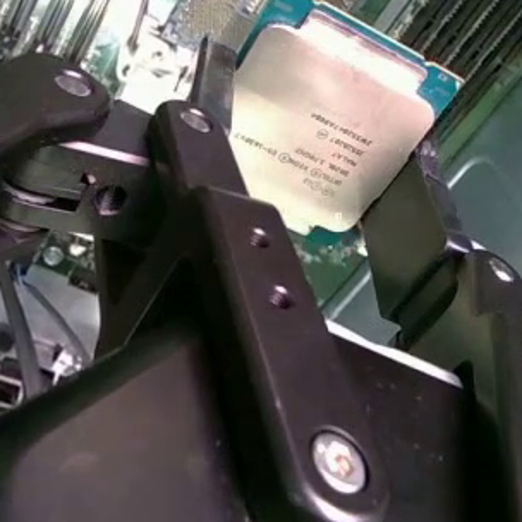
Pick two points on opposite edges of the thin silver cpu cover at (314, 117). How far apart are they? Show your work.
True size ~ 4.1 cm
Endpoints: (238, 75), (401, 167)
Size in the image = sqrt((401 - 238)**2 + (167 - 75)**2) = 187 px
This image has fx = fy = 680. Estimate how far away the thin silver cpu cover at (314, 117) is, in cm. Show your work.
Depth = focal length * true size / size in the image = 680 * 4.1 / 187 = 14.9 cm
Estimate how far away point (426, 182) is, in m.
0.141
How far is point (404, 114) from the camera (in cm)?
14.3
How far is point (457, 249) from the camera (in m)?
0.126
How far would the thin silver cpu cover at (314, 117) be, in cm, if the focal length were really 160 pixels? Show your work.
Depth = focal length * true size / size in the image = 160 * 4.1 / 187 = 3.5 cm
